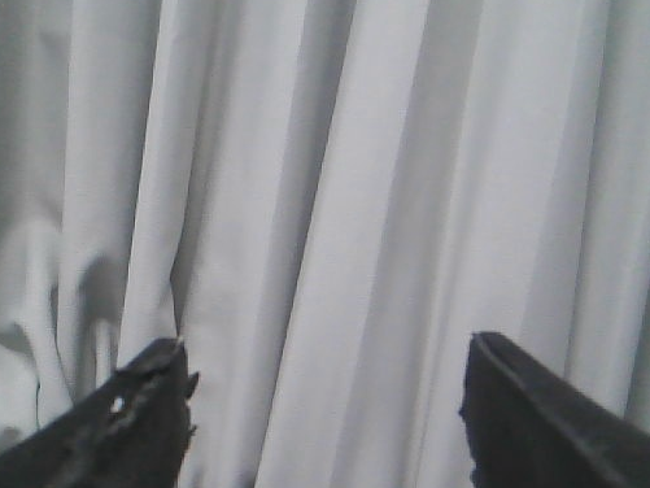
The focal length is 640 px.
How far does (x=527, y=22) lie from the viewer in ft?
2.14

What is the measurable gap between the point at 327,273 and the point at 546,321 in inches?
9.47

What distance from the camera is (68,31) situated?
64.2 centimetres

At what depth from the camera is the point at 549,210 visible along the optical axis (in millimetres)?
654

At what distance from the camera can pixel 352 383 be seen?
67.8 centimetres

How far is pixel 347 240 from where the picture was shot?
25.98 inches

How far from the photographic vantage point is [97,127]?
631mm

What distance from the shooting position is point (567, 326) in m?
0.70

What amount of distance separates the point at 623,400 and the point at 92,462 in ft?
2.46

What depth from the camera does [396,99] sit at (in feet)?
2.09

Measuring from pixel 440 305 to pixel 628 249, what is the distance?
0.21 m

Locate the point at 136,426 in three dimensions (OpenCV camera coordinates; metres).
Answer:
(-0.025, 0.024, 0.086)

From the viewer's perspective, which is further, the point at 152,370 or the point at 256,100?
the point at 256,100

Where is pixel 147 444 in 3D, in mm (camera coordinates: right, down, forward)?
(-25, 28, 91)

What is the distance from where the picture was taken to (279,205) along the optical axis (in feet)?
2.12

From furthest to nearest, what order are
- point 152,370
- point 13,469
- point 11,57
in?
point 11,57
point 152,370
point 13,469

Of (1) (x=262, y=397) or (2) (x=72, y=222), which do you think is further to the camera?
(1) (x=262, y=397)

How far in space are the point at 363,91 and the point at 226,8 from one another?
0.541 feet

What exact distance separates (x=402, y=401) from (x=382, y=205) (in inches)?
8.73

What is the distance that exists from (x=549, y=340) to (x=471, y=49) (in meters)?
0.32

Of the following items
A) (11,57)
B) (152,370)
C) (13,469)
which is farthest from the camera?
(11,57)

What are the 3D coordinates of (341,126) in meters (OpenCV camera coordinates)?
(0.017, -0.121, 0.655)

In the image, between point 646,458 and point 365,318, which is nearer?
point 646,458
